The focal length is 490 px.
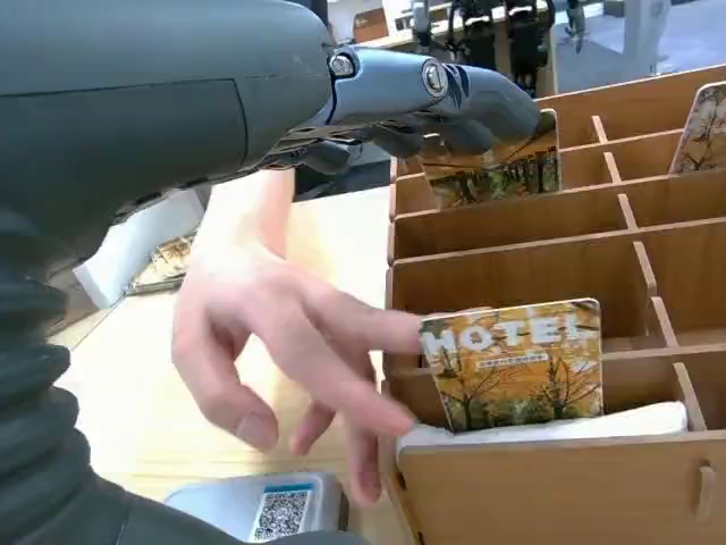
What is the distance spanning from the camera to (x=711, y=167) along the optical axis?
7.26 inches

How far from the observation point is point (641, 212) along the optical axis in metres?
0.196

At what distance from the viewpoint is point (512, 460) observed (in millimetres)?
150

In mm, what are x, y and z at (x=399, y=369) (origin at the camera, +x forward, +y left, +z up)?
(178, -14, -36)

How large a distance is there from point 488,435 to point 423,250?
9.5 cm

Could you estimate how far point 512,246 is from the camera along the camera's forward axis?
0.194m

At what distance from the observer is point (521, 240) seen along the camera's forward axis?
213mm

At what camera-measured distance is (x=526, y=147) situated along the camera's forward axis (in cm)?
18.4

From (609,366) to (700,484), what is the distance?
44 millimetres

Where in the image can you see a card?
(516,363)

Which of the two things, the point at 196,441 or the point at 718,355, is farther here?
the point at 196,441

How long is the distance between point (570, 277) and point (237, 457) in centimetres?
19.6

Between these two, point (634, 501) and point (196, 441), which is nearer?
point (634, 501)

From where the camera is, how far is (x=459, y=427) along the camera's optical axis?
16.8 centimetres

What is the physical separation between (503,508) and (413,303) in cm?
9.0

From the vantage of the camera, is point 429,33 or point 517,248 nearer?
point 517,248

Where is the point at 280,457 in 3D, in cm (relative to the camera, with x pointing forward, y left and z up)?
(26.2, 4.3, -9.8)

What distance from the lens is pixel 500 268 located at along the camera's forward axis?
0.651 feet
